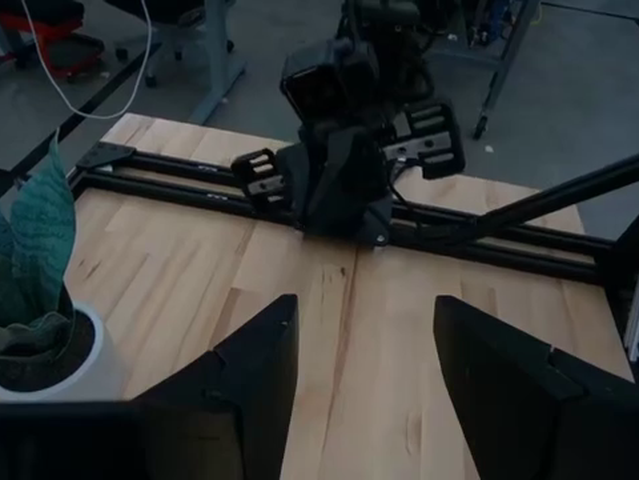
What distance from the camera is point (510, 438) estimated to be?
2.76 inches

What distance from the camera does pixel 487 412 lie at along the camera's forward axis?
78 millimetres

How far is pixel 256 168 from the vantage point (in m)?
0.372

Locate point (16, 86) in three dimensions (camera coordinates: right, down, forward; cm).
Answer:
(-164.4, -83.5, 236.2)

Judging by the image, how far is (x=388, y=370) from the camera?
0.460m

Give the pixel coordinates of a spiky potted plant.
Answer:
[27, 334]

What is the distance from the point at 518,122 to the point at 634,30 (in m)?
2.441

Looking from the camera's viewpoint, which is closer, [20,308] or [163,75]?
[20,308]

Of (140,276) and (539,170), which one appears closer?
(140,276)

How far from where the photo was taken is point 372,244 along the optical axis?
1.894 feet

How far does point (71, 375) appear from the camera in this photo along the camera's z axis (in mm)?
358

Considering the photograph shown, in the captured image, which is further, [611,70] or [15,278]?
[611,70]

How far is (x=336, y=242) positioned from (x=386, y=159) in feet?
0.887

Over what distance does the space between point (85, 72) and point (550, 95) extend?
9.449 feet

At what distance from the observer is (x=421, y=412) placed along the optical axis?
1.418ft

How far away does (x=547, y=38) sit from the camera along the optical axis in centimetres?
348.3

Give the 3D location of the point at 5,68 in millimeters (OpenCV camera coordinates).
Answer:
(-1774, -969, 2464)

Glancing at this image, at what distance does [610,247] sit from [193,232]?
56.2cm
